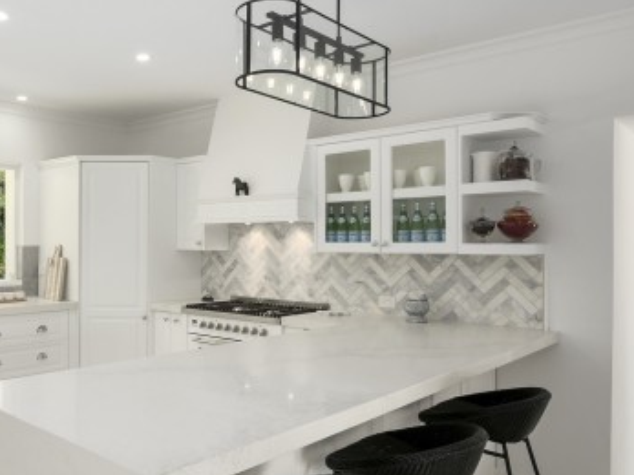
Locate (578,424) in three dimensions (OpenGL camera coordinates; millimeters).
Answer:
(1348, -1029, -3915)

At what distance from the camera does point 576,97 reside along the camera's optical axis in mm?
3933

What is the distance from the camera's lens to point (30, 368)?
14.5 feet

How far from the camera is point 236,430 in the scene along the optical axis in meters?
1.62

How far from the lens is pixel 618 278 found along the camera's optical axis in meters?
3.87

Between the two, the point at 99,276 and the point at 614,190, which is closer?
the point at 614,190

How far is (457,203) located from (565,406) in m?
1.26

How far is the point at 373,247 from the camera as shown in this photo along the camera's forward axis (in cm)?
419

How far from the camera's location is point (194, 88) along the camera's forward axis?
4.87m

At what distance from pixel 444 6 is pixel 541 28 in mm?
748

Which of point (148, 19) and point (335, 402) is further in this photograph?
point (148, 19)

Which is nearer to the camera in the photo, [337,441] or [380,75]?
[337,441]

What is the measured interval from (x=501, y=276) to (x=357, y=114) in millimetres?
1653

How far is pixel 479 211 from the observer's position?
4.15 m

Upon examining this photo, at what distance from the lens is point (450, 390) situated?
11.6ft

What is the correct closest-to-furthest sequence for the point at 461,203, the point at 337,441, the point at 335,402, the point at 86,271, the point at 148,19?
the point at 335,402 → the point at 337,441 → the point at 148,19 → the point at 461,203 → the point at 86,271

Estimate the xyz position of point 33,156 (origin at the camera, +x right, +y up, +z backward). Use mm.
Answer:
(-2463, 716, -5113)

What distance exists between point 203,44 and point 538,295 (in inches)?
95.2

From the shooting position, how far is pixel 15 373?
4320 mm

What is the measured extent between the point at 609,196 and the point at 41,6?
313 centimetres

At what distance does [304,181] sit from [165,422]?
3018 millimetres

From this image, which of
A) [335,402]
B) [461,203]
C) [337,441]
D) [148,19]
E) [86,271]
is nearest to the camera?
[335,402]

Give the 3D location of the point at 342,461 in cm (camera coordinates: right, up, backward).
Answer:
(6, -70, -205)
